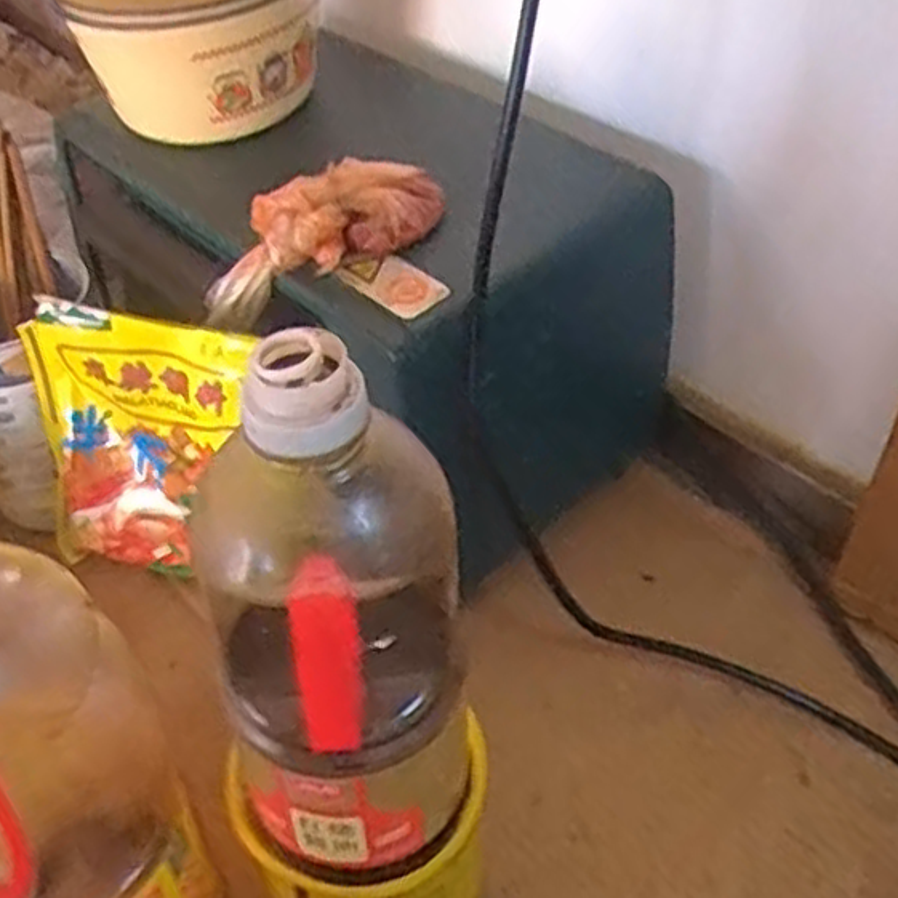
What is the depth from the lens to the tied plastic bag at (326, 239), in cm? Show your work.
Opposite edges: (204, 301), (437, 183)
True size across the line of sight ~ 12.8 cm
Size in pixels = sqrt((437 - 204)**2 + (301 - 183)**2) = 261 px
Focal length ~ 1060 px
Distance = focal length * true size / size in pixels = 1060 * 12.8 / 261 = 52.0 cm
